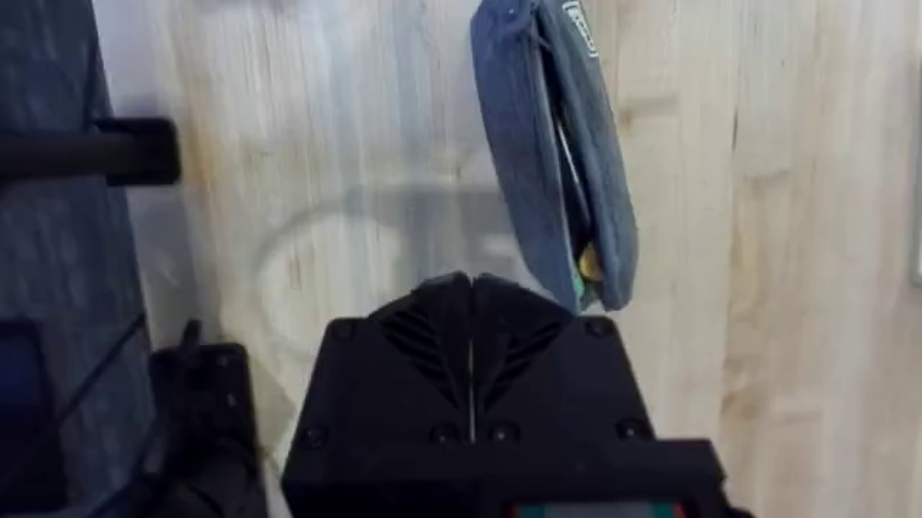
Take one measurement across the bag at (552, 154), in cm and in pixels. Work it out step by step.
Physical size ≈ 8.2 cm
Edge pixels: (495, 166), (616, 141)
Size in the image = √((616 - 495)² + (166 - 141)²) = 124 px
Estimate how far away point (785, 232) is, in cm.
41.4
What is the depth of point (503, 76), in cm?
31.1
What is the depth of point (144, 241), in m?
0.382
